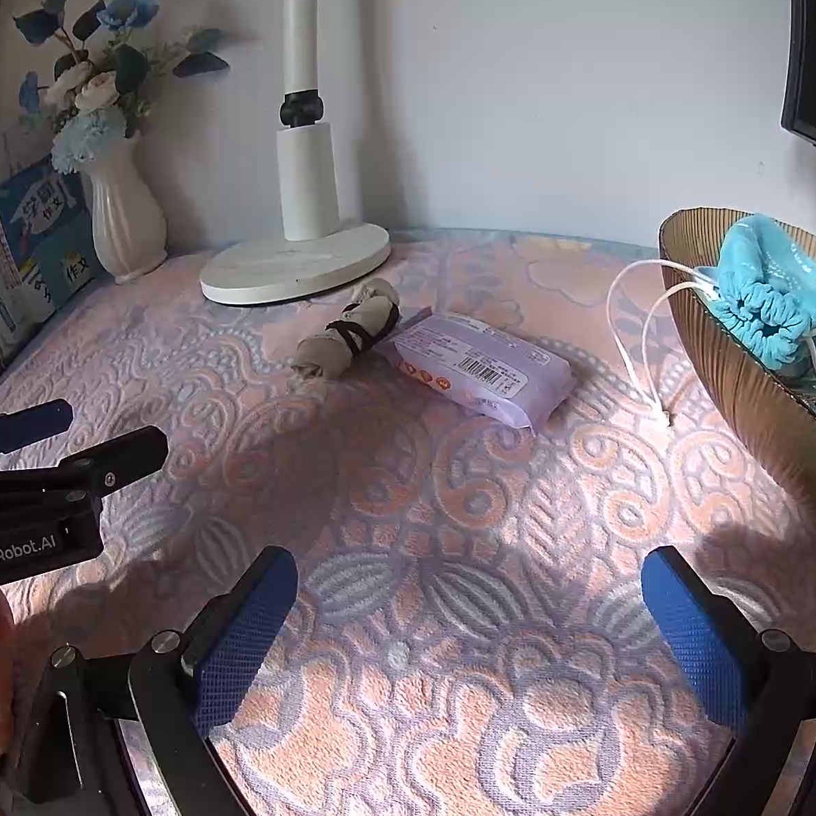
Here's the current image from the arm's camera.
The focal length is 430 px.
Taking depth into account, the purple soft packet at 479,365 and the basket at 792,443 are 12.8 cm apart.
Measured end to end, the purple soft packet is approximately 8.4 cm.
